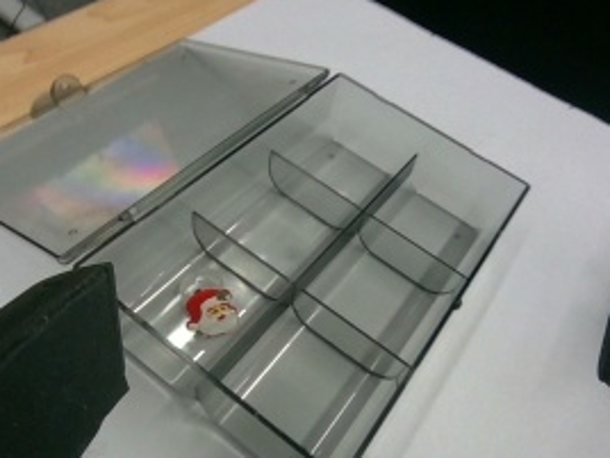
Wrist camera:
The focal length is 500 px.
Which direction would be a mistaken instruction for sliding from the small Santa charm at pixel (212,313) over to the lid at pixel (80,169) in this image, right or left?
right
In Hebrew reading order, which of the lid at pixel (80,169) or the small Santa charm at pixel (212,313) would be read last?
the lid
